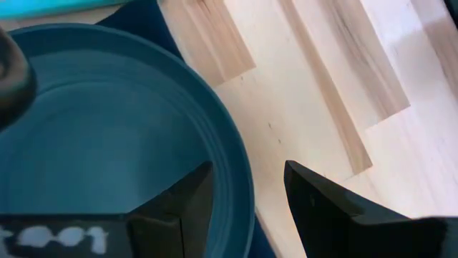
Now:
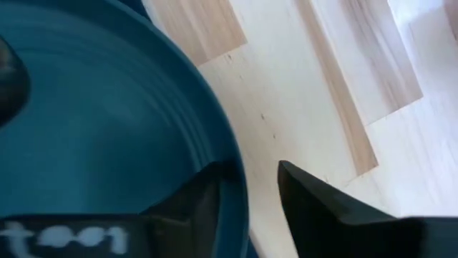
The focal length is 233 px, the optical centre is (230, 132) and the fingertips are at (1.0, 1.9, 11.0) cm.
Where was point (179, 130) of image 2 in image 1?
[199, 135]
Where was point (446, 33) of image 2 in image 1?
[428, 50]
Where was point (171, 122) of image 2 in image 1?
[192, 128]
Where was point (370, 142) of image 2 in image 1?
[364, 145]
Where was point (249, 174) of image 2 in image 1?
[259, 173]
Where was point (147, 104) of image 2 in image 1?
[173, 114]
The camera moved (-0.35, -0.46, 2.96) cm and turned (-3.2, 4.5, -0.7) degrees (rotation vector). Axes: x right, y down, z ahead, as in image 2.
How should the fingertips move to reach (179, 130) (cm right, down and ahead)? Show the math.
Same point in image 1: (199, 135)
Lens distortion: small
Corrected for the turn = (199, 135) rotated by (3.2, -4.5, 0.7) degrees = (180, 121)
Disparity in y = 121 - 130 = -9 px, too small to triangulate
Depth ≈ 11.4 cm
Right of the camera = (x - centre x) × depth / focal length = (179 - 230) × 11.4 / 233 = -2.5 cm
Down from the camera = (y - centre y) × depth / focal length = (130 - 132) × 11.4 / 233 = -0.1 cm
Offset = (right, down, depth) - fingertips = (-2.5, -0.1, 11.4) - (1.0, 1.9, 11.0) = (-3.5, -2.0, 0.4) cm
Between the fingers? maybe
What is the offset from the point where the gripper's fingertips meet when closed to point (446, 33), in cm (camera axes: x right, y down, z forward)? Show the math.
Same point in image 1: (428, 50)
Lens distortion: small
Corrected for the turn = (428, 50) rotated by (3.2, -4.5, 0.7) degrees = (403, 43)
Disparity in x = 403 - 446 = -43 px
Pixels from centre = 403 - 230 = 173 px
Depth = (focal length × move right - pixels from centre × move ahead) / disparity = (233 × (-0.35) - 173 × 2.96) / (-43) = (-81.55 - 512.08) / (-43) = -593.63 / (-43) = 13.8 cm
Right of the camera ≈ 13.0 cm
Down from the camera ≈ -5.9 cm
Offset = (right, down, depth) - fingertips = (13.0, -5.9, 13.8) - (1.0, 1.9, 11.0) = (12.0, -7.8, 2.8) cm
Between the fingers? no
